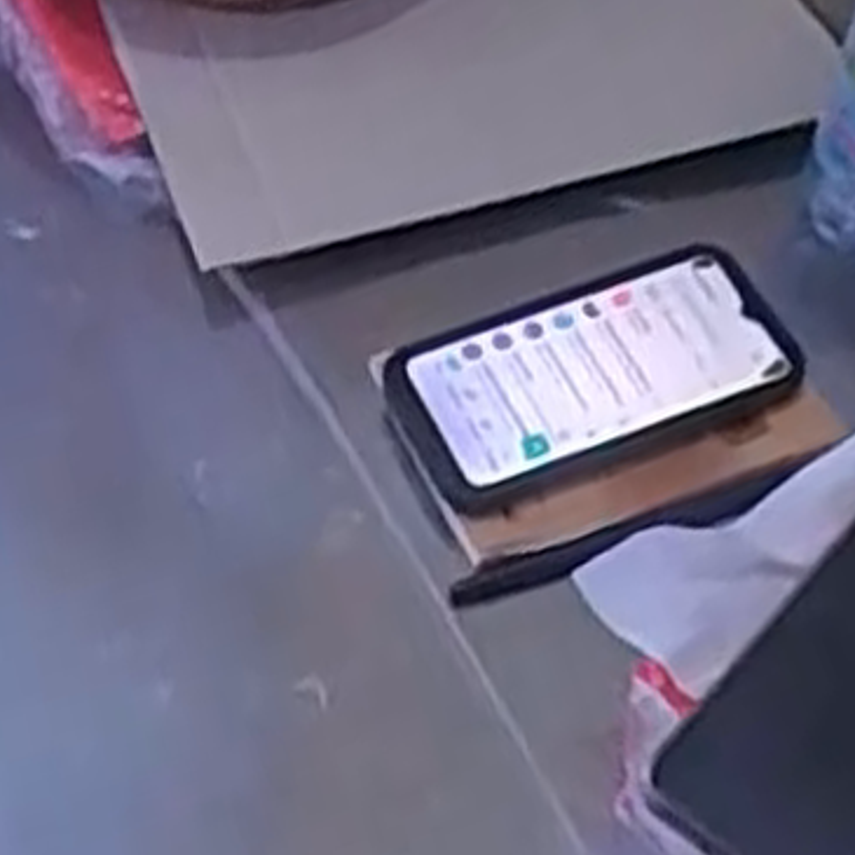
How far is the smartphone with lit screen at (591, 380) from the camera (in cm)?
70.4
